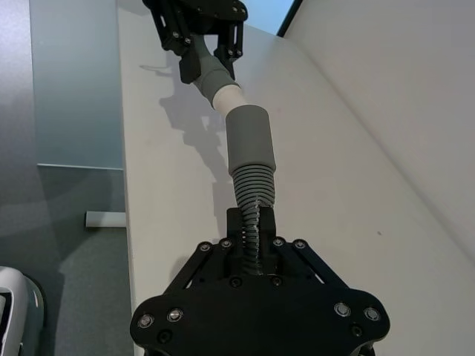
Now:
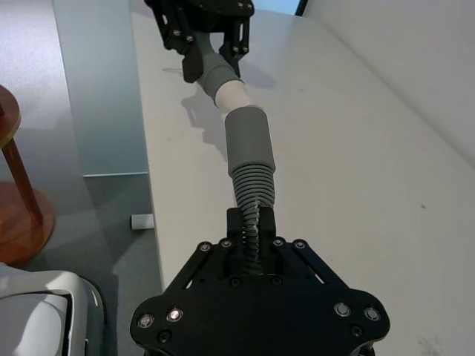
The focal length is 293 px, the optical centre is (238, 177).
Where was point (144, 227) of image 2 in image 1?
[99, 225]
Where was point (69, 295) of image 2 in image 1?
[8, 294]
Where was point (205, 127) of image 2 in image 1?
[185, 129]
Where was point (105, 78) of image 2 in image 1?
[77, 66]
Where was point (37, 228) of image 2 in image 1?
out of view
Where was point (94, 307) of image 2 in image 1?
[34, 308]
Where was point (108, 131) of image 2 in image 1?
[72, 121]
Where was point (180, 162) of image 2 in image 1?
[158, 162]
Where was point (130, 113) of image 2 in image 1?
[98, 105]
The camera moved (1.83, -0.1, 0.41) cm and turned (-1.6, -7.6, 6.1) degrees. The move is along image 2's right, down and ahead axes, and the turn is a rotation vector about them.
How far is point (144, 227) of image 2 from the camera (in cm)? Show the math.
Same point in image 1: (99, 225)
Lens distortion: small
Without the rotation = (99, 225) rotated by (1.6, 7.6, -6.1) degrees = (150, 226)
Shift in x = 150 - 144 = 6 px, too small to triangulate
Depth by eye ≈ 112.5 cm
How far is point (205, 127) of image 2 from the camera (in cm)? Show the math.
Same point in image 1: (185, 129)
Lens distortion: small
Without the rotation = (185, 129) rotated by (1.6, 7.6, -6.1) degrees = (219, 125)
Shift in x = 219 - 205 = 14 px
Pixels from centre = 219 - 238 = -19 px
Depth = (focal length × move right - pixels from centre × move ahead) / shift = (293 × 1.83 - (-19) × 0.41) / 14 = (536.19 - (-7.79)) / 14 = 543.98 / 14 = 38.9 cm
